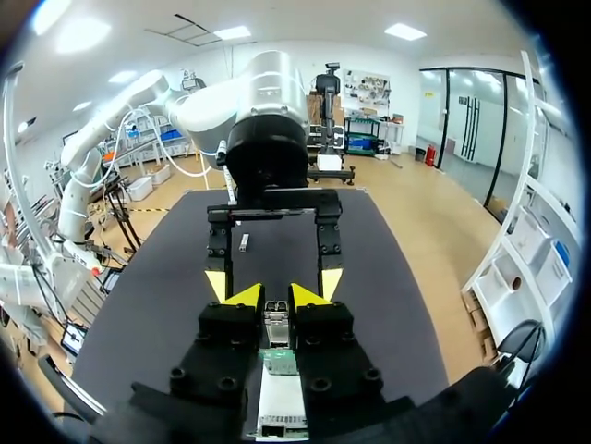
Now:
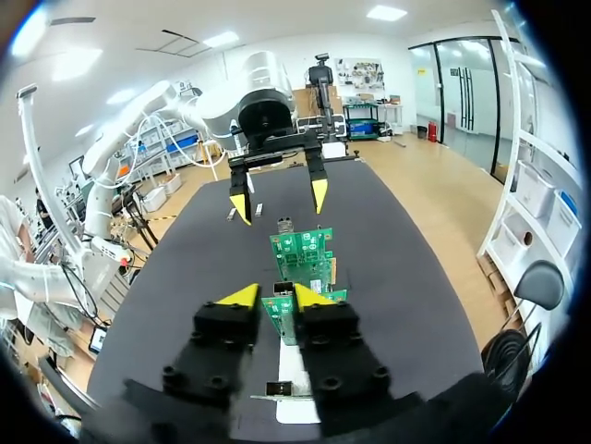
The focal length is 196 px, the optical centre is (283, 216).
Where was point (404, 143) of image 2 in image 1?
[401, 164]
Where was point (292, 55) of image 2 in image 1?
[301, 60]
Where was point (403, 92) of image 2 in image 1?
[407, 113]
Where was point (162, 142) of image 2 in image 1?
[156, 130]
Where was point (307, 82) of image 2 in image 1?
[313, 89]
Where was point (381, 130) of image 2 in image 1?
[380, 148]
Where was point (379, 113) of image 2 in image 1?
[380, 130]
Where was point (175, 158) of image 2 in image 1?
[168, 148]
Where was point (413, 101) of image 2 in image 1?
[415, 122]
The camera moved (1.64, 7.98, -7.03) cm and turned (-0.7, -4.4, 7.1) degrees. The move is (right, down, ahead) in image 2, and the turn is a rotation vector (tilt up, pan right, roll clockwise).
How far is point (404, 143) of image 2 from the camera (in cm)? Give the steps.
In image 1: (401, 164)
Lens distortion: too large to triangulate
Depth ≈ 296.7 cm
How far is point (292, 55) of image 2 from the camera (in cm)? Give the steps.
In image 1: (301, 60)
Lens distortion: too large to triangulate
Depth ≈ 283.1 cm
